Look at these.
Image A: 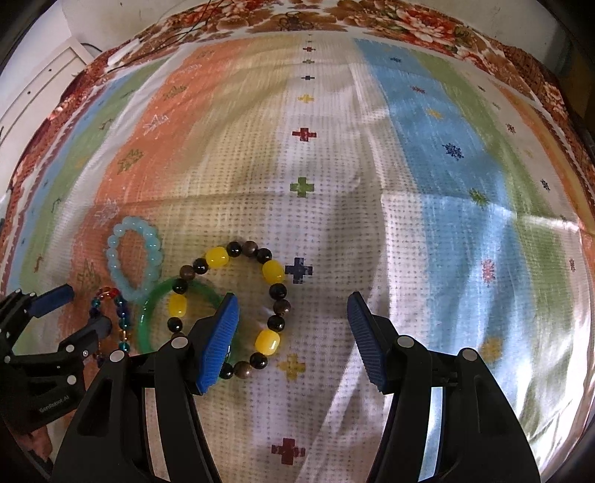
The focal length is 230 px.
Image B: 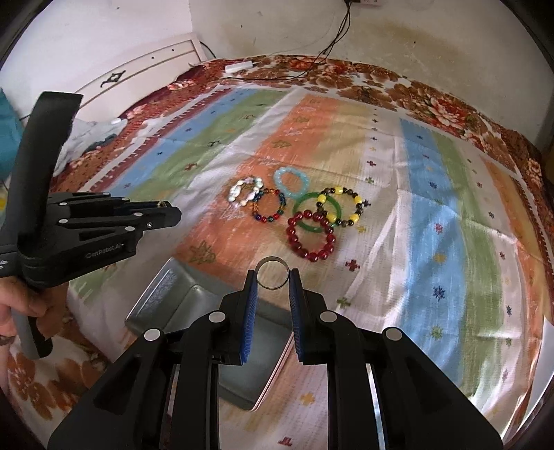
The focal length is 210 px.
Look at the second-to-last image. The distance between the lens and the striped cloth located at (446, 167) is 0.157 m.
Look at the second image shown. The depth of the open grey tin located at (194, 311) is 0.222 m.
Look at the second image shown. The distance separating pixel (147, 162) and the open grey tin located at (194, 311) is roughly 0.380 m.
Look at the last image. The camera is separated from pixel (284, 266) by 0.255 m.
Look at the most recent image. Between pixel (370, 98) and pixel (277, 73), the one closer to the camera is pixel (370, 98).
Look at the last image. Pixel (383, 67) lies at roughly 0.671 m from the camera.
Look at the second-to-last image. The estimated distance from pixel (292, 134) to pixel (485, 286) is 0.193 m.
